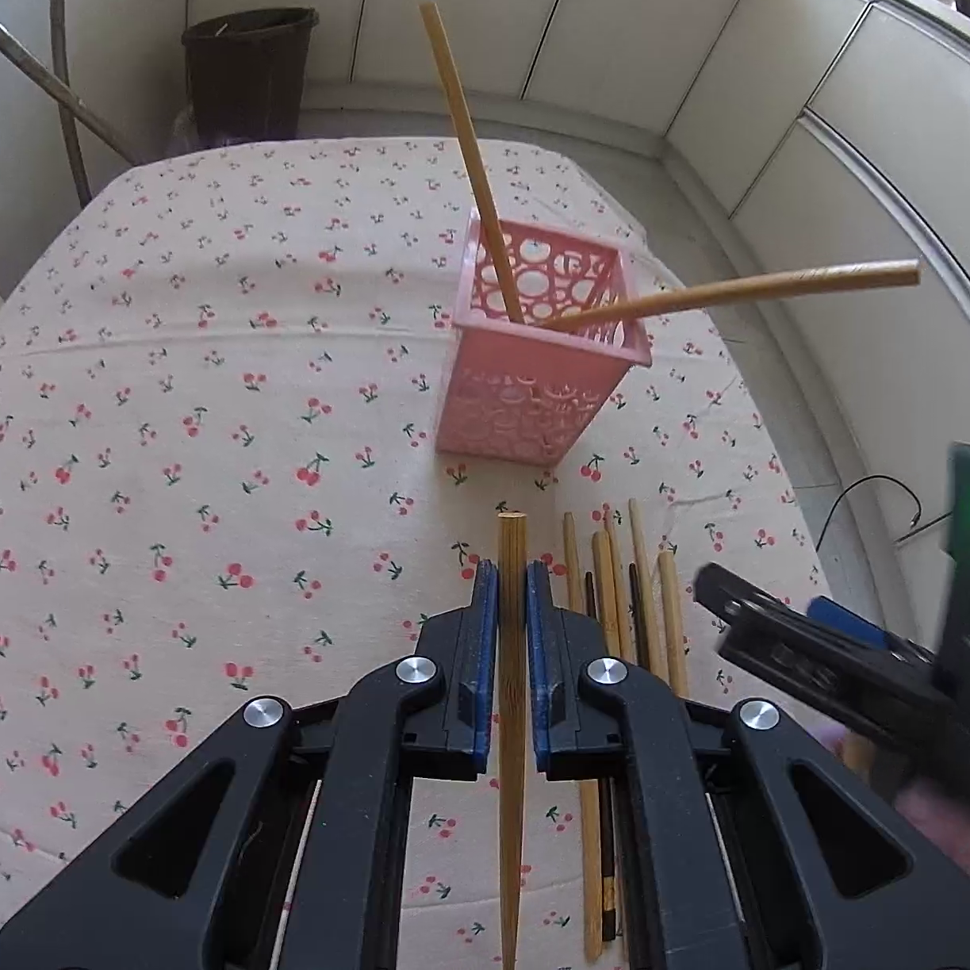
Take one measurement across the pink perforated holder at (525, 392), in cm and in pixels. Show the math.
Physical span ≈ 11.9 cm
Edges: (533, 464), (567, 231)
Span in the image = √((567 − 533)² + (464 − 231)²) = 235 px
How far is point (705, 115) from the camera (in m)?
0.90
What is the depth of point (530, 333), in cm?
17.1
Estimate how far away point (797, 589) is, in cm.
27.3
